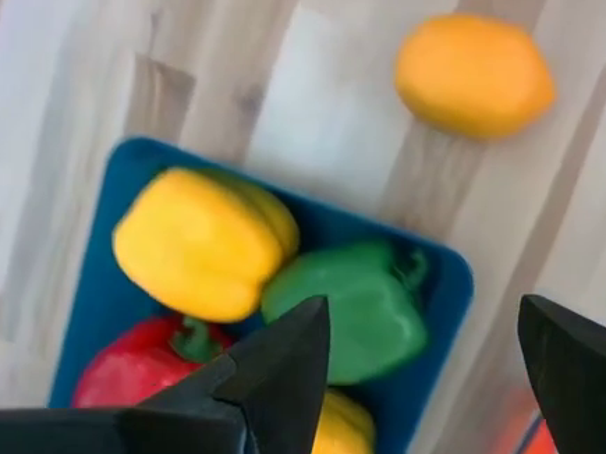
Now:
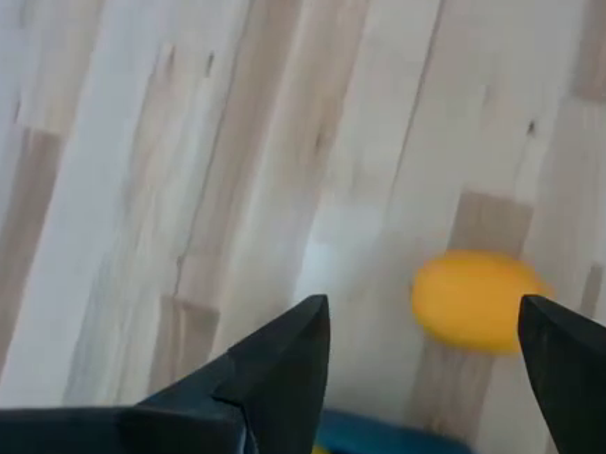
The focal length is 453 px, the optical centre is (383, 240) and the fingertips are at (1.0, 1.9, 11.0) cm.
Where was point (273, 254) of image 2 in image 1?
[259, 13]
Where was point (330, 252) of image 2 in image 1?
[322, 23]
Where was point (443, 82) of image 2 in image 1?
out of view
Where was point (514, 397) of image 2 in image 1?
[501, 193]
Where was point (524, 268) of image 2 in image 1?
[533, 48]
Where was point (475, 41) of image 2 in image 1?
out of view
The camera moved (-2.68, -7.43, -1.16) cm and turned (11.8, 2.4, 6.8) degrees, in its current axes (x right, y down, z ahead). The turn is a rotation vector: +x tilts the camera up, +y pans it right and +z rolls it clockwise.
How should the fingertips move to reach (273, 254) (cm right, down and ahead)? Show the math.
In image 1: (259, 13)
Lens distortion: small
Corrected for the turn = (259, 13) rotated by (-11.8, -2.4, -6.8) degrees = (229, 134)
Shift in y = 134 − 254 = -120 px
Pixels from centre = 134 − 240 = -106 px
Depth = (focal length × move down − pixels from centre × move ahead) / shift = (453 × (-7.43) − (-106) × (-1.16)) / (-120) = (-3365.79 − 122.96) / (-120) = -3488.75 / (-120) = 29.1 cm
Right of the camera = (x − centre x) × depth / focal length = (273 − 383) × 29.1 / 453 = -7.1 cm
Down from the camera = (y − centre y) × depth / focal length = (254 − 240) × 29.1 / 453 = 0.9 cm
From the fingertips = (right, down, depth) − fingertips = (-7.1, 0.9, 29.1) − (1.0, 1.9, 11.0) = (-8.1, -1.0, 18.1) cm
Would the fingertips close on that exact spot? no
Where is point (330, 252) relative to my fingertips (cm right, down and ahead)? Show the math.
In image 1: (322, 23)
Lens distortion: small
Corrected for the turn = (322, 23) rotated by (-11.8, -2.4, -6.8) degrees = (289, 136)
Shift in y = 136 − 252 = -116 px
Pixels from centre = 136 − 240 = -104 px
Depth = (focal length × move down − pixels from centre × move ahead) / shift = (453 × (-7.43) − (-104) × (-1.16)) / (-116) = (-3365.79 − 120.64) / (-116) = -3486.43 / (-116) = 30.1 cm
Right of the camera = (x − centre x) × depth / focal length = (330 − 383) × 30.1 / 453 = -3.5 cm
Down from the camera = (y − centre y) × depth / focal length = (252 − 240) × 30.1 / 453 = 0.8 cm
From the fingertips = (right, down, depth) − fingertips = (-3.5, 0.8, 30.1) − (1.0, 1.9, 11.0) = (-4.5, -1.1, 19.1) cm
Would the fingertips close on that exact spot? no
